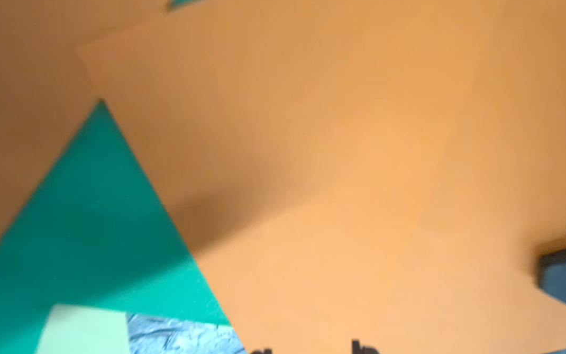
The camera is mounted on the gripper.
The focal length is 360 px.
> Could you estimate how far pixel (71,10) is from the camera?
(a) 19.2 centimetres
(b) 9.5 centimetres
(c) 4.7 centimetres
b
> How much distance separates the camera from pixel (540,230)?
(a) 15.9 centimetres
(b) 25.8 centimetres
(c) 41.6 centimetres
a
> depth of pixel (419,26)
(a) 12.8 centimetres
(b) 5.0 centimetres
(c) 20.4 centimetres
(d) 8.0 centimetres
a
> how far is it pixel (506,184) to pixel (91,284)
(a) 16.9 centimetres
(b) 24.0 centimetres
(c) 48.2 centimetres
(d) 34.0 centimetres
a
